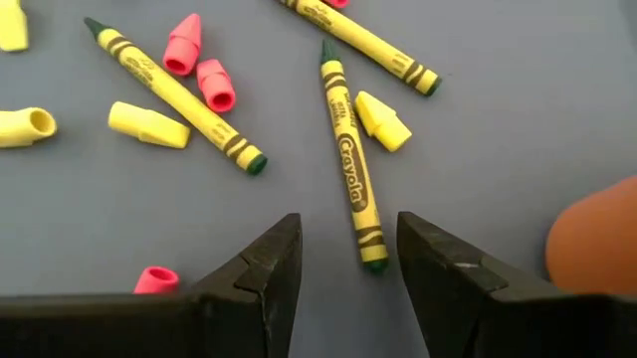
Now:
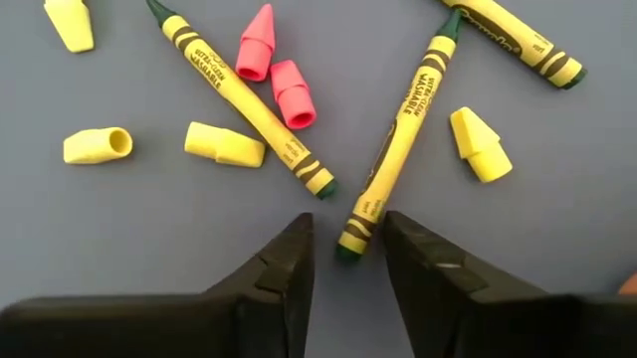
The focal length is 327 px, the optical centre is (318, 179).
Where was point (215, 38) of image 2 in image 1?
[145, 47]
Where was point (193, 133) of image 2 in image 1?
[117, 111]
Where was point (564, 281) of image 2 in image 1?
[472, 236]
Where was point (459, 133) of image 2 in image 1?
[362, 112]
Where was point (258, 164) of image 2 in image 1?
[184, 145]
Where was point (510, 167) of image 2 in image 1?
[409, 133]
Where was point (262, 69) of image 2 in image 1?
[188, 62]
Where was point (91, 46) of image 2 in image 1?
[25, 46]
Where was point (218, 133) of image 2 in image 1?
[143, 114]
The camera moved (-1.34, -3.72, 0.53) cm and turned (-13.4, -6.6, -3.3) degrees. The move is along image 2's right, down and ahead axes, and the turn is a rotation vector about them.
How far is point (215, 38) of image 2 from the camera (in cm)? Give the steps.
Match in image 1: (145, 47)
Lens distortion: small
With the camera's turn undone = (145, 47) rotated by (13.4, 6.6, 3.3) degrees = (182, -52)
Shift in y = -52 - 38 = -90 px
Pixels from centre = -52 - 179 = -231 px
Depth = (focal length · move down - pixels from centre · move ahead) / shift = (327 · (-3.72) - (-231) · 0.53) / (-90) = (-1216.44 - (-122.43)) / (-90) = -1094.01 / (-90) = 12.2 cm
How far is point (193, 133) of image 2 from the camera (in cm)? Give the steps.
Match in image 1: (117, 111)
Lens distortion: small
With the camera's turn undone = (117, 111) rotated by (13.4, 6.6, 3.3) degrees = (158, 22)
Shift in y = 22 - 133 = -111 px
Pixels from centre = 22 - 179 = -157 px
Depth = (focal length · move down - pixels from centre · move ahead) / shift = (327 · (-3.72) - (-157) · 0.53) / (-111) = (-1216.44 - (-83.21)) / (-111) = -1133.23 / (-111) = 10.2 cm
